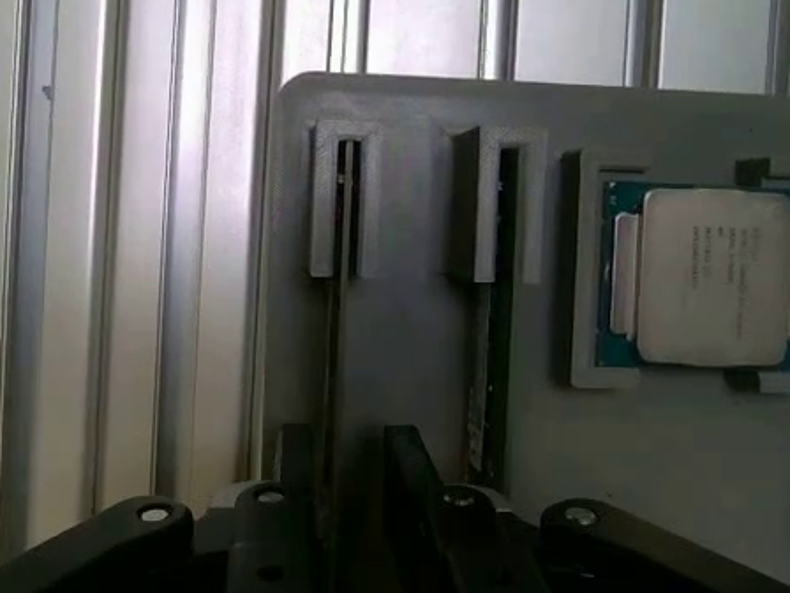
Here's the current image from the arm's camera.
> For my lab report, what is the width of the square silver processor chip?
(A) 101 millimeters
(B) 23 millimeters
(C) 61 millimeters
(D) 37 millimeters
(D)
